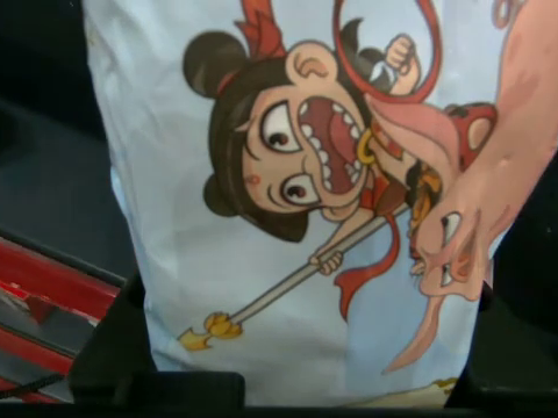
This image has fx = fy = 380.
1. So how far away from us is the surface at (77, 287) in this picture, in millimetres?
306 millimetres
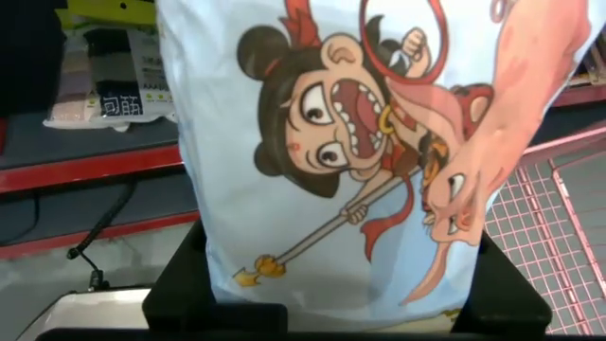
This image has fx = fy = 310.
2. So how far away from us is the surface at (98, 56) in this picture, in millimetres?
500 millimetres
